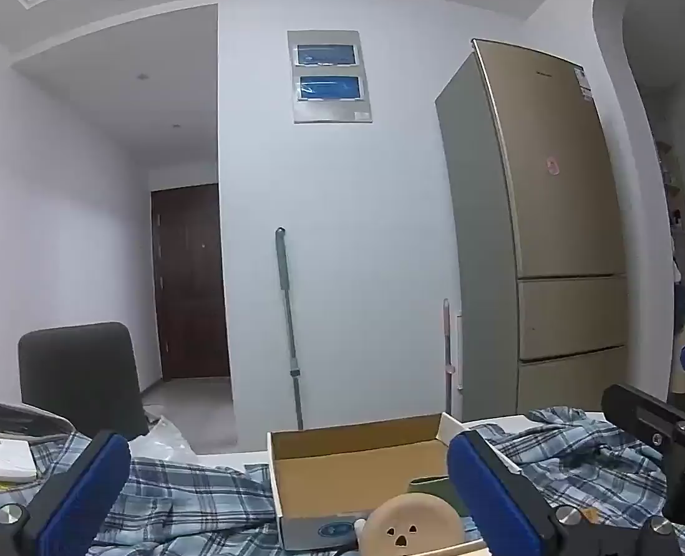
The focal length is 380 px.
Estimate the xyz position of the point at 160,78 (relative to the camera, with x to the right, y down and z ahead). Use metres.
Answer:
(-1.143, -1.371, 2.096)

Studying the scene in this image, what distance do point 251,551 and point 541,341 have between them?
3.491 ft

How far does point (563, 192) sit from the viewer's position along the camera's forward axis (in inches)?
42.54

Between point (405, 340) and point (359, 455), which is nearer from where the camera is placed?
point (359, 455)

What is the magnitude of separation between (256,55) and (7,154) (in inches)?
56.37

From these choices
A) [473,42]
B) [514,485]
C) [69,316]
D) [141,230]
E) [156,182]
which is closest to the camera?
[514,485]

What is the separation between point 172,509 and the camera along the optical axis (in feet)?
0.92

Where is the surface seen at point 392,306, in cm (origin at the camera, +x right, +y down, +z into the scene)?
(19.6, 10.9, 150.0)

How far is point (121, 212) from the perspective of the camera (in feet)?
9.98

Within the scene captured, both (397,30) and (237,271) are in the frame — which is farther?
(397,30)

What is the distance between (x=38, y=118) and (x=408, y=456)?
8.556ft

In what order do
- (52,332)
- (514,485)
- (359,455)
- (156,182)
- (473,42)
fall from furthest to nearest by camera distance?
(156,182) > (473,42) > (52,332) > (359,455) > (514,485)

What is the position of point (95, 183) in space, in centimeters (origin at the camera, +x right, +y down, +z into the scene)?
(-190.9, -81.3, 252.4)

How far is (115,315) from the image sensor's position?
279.0 centimetres

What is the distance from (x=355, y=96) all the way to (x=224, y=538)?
5.272 feet

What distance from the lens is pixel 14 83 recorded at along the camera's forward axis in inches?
53.39

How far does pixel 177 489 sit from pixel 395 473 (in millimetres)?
243

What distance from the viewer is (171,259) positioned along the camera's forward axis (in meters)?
3.82

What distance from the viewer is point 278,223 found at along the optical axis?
1.46 metres

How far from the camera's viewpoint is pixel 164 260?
3818 mm

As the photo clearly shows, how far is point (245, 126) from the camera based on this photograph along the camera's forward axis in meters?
1.46

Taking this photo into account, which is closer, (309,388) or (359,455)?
(359,455)

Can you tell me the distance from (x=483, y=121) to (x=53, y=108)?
250.8cm
